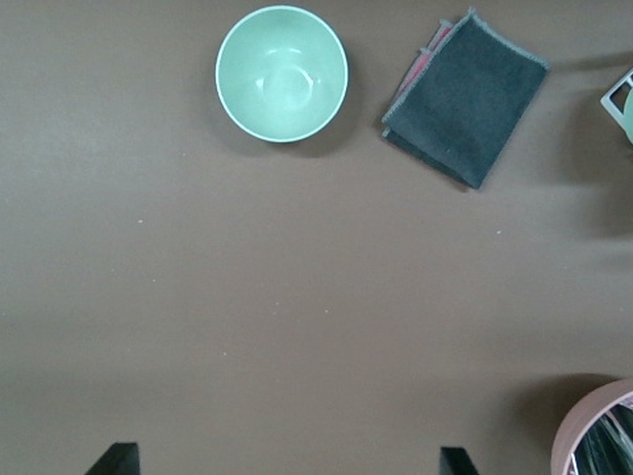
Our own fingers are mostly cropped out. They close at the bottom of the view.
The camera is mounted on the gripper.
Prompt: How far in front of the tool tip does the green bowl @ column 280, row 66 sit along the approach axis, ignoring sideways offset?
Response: 36 centimeters

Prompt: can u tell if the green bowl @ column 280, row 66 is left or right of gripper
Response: Left

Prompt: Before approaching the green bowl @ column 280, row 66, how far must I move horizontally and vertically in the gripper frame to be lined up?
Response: 3 centimeters to the left, 22 centimeters up

